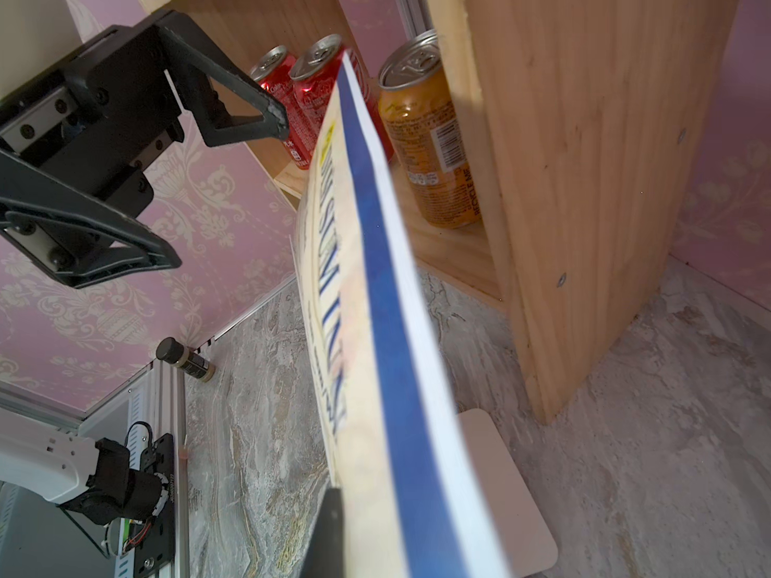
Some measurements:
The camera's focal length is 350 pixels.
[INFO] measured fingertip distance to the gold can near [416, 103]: 8.0 inches
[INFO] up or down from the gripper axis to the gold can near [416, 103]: up
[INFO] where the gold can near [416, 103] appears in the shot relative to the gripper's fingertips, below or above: above
